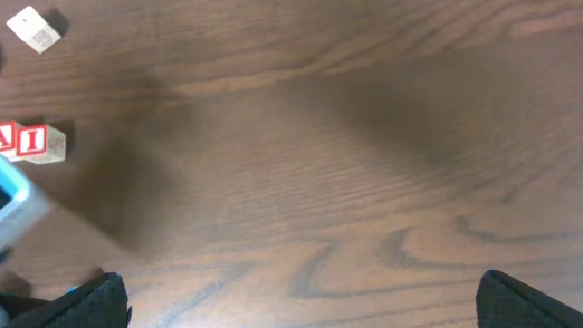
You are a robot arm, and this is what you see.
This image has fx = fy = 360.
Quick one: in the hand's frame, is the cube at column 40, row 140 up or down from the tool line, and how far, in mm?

Down by 50 millimeters

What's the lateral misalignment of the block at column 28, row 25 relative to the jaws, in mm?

Left by 288 millimeters

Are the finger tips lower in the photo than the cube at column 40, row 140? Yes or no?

Yes

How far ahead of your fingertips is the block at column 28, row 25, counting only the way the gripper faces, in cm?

33.6 centimeters

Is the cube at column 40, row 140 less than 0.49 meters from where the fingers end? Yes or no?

Yes

